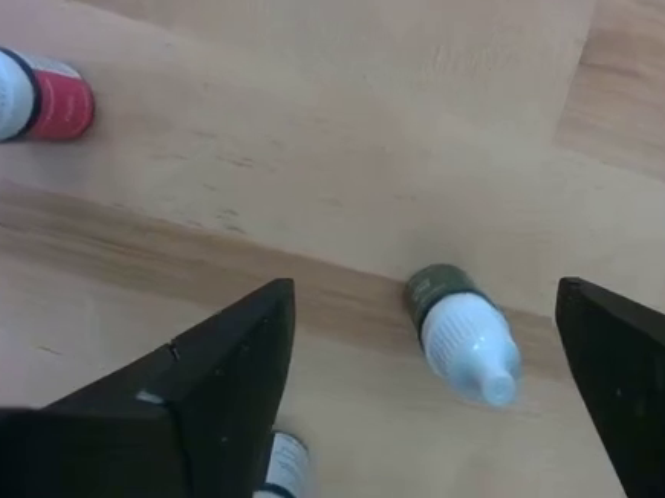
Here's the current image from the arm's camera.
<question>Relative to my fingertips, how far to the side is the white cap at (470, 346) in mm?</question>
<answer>right: 4 millimeters</answer>
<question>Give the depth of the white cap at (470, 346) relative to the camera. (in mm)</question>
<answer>92 millimeters</answer>
